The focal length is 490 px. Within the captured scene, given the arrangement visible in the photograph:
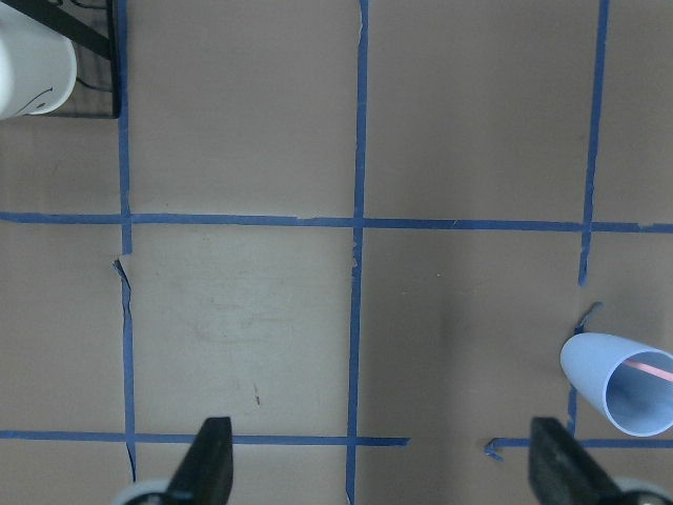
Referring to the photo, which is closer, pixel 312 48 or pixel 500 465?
pixel 312 48

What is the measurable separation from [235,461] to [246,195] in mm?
291

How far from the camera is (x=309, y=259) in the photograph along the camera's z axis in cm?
51.3

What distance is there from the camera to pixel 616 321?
1.728 feet

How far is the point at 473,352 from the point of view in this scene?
1.729 feet

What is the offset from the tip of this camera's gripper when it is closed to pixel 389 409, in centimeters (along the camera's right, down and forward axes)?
(4.2, 11.2, 37.2)

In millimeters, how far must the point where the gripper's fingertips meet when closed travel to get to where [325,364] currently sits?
371

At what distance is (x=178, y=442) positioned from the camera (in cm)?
53.2

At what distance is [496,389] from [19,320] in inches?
20.32

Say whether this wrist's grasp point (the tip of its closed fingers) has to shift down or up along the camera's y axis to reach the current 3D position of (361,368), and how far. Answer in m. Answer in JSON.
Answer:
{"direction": "down", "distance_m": 0.066}

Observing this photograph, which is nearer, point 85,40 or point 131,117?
point 85,40

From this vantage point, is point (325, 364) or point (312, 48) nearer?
point (312, 48)

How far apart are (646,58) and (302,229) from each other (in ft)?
1.292

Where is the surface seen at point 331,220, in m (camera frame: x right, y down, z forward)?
(-0.008, -0.036, 0.509)

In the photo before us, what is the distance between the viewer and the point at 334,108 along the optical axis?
0.497 metres

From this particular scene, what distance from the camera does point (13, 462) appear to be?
1.739ft

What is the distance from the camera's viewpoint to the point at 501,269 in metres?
0.518

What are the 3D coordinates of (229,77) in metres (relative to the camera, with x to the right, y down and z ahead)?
(-0.110, -0.179, 0.492)

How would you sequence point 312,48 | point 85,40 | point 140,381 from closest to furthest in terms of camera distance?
point 85,40
point 312,48
point 140,381

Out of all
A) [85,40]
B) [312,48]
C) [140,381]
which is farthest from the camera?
[140,381]

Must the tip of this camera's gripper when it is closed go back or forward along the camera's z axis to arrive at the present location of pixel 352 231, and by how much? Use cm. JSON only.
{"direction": "forward", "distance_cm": 35.0}

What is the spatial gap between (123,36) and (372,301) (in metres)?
0.368

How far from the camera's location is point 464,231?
51.3cm

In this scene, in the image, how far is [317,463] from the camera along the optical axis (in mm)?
537

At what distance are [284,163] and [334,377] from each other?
233 millimetres

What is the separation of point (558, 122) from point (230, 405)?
1.498 ft

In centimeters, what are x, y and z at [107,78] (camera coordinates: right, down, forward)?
(-23.0, -17.5, 48.4)
